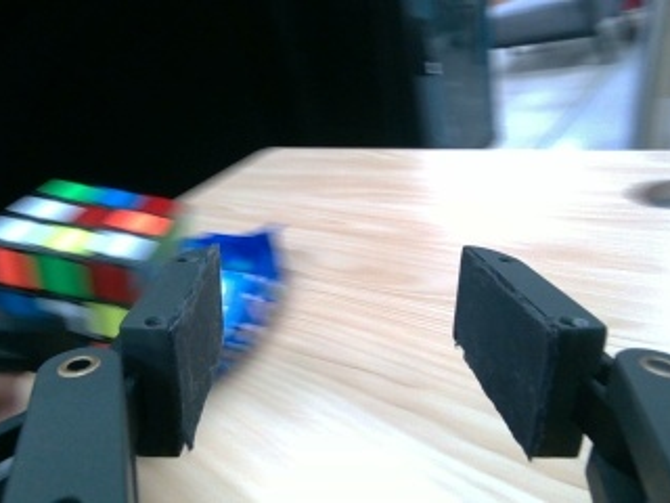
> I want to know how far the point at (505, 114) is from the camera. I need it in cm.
It's 253.5 cm away.
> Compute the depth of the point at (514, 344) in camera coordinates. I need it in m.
Roughly 0.082 m from the viewpoint.
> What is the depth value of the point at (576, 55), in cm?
The camera is 316.6 cm from the point at (576, 55).
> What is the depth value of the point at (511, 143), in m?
About 2.164 m.
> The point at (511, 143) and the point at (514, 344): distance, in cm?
Roughly 228.4 cm.
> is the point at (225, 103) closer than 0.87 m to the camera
nope
